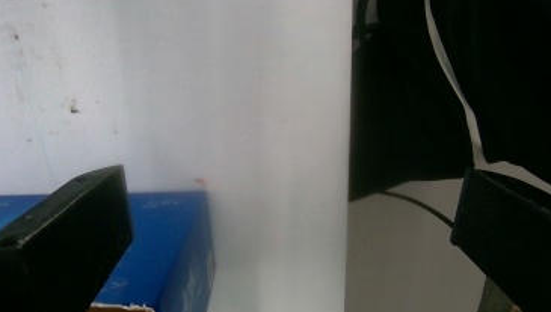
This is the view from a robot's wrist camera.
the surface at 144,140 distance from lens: 12.2 inches
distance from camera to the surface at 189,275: 9.5 inches
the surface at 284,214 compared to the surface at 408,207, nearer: the surface at 284,214
